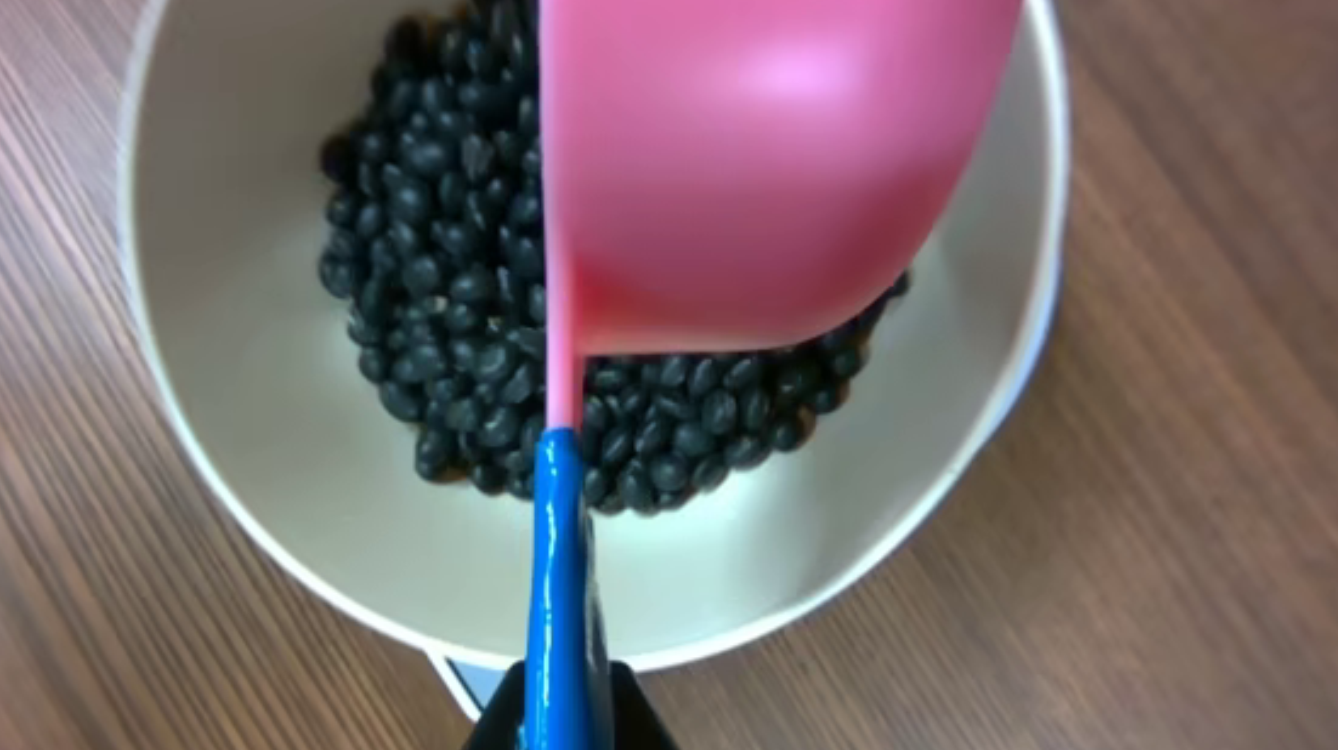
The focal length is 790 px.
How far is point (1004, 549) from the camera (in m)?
0.214
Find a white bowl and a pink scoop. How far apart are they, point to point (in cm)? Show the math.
White bowl: pixel (256, 49), depth ≈ 16.9 cm
Pink scoop: pixel (763, 100), depth ≈ 7.7 cm
Offset in the image plane ≈ 10.0 cm
Depth offset = 16.9 - 7.7 = 9.2 cm
Straight-line distance = sqrt(offset in the image plane^2 + depth offset^2) = sqrt(10.0^2 + 9.2^2) = 13.6 cm
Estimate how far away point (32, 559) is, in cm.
32.2
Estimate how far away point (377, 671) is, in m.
0.278
